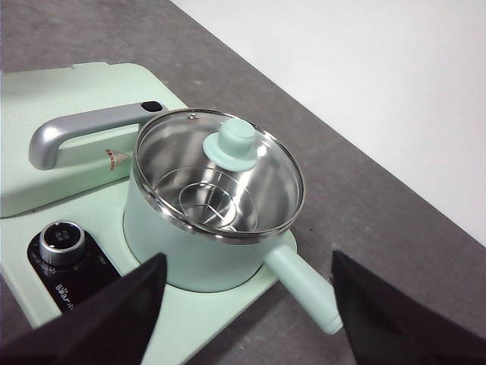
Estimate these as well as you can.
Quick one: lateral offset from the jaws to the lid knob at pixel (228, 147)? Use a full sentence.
Laterally, the lid knob at pixel (228, 147) lies away from the gripper tips by 0.017 m left.
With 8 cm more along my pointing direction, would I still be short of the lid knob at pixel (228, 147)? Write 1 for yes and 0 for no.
1
